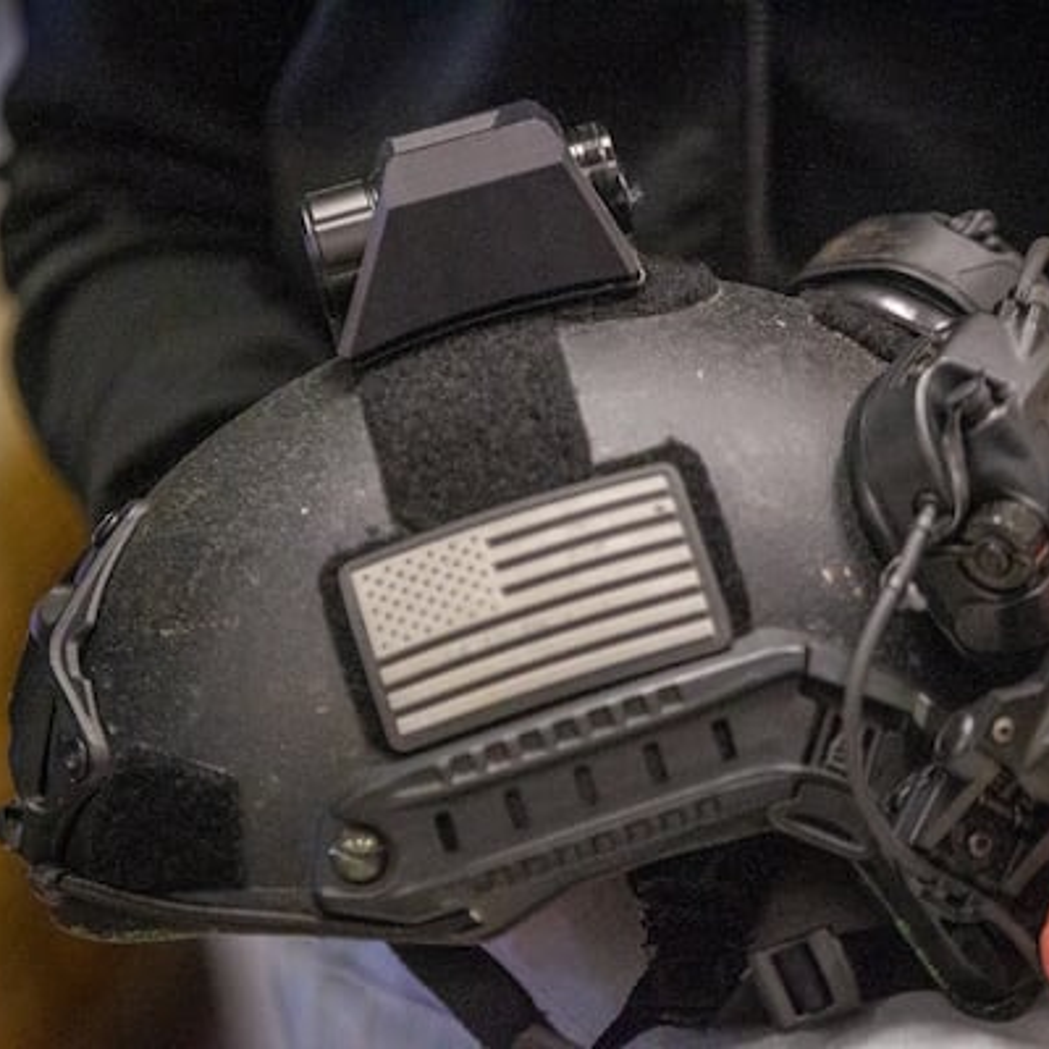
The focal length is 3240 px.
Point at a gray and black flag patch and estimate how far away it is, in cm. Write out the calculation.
Location: (533, 604)
Edge pixels: (363, 659), (704, 549)
Apparent size = √((704 − 363)² + (659 − 549)²) = 358 px
Actual size ≈ 7.9 cm
Distance from the camera = focal length × actual size / apparent size = 3240 × 7.9 / 358 = 71.5 cm
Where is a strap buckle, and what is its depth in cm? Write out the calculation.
Location: (806, 979)
Edge pixels: (753, 982), (856, 976)
Apparent size = √((856 − 753)² + (982 − 976)²) = 103 px
Actual size ≈ 2.4 cm
Distance from the camera = focal length × actual size / apparent size = 3240 × 2.4 / 103 = 75.5 cm
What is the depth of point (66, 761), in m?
0.750
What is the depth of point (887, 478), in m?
0.725
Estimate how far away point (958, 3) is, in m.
0.875
